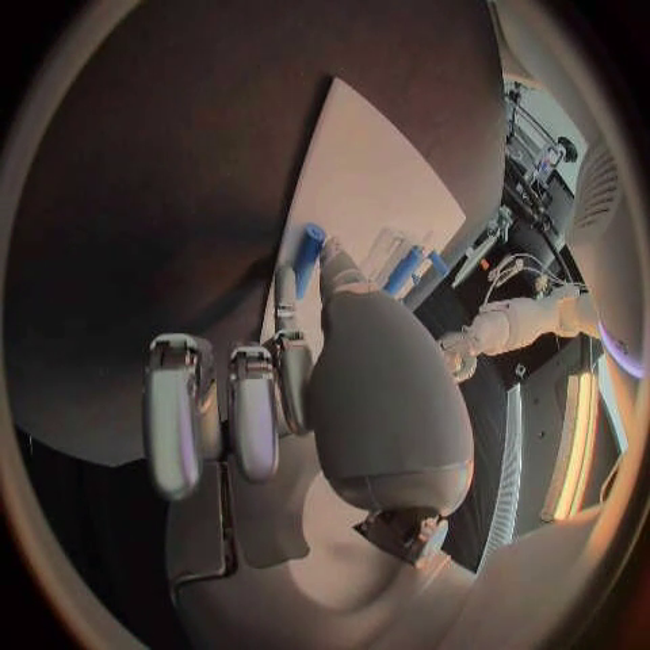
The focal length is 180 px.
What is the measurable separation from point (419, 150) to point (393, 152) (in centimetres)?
3.4

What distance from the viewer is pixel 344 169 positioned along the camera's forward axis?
0.320ft

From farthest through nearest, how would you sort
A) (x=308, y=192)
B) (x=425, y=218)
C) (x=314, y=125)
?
(x=425, y=218) → (x=308, y=192) → (x=314, y=125)

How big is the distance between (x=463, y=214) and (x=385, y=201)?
0.889 feet

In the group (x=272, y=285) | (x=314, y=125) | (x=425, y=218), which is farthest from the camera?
(x=425, y=218)

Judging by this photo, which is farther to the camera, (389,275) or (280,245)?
(389,275)

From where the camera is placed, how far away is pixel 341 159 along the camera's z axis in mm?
91

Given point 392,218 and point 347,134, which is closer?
point 347,134

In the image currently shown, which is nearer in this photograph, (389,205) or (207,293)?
(207,293)

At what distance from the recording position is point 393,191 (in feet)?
0.438

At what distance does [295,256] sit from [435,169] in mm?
158

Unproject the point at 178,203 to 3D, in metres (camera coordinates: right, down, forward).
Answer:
(-0.064, -0.044, 0.060)

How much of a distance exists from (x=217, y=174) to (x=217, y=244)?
0.034 metres

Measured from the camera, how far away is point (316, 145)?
0.255ft

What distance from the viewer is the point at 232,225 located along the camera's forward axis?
0.086 m

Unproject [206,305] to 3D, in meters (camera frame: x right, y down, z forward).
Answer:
(-0.081, -0.011, 0.115)

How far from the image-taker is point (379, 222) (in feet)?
0.511

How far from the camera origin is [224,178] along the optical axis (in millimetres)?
66

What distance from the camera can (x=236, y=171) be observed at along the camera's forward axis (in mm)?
67

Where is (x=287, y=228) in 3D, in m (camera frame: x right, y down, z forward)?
(-0.021, -0.049, 0.109)

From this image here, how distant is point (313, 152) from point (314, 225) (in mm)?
39

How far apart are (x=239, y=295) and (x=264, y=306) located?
0.103 feet

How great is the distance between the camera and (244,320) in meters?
0.153
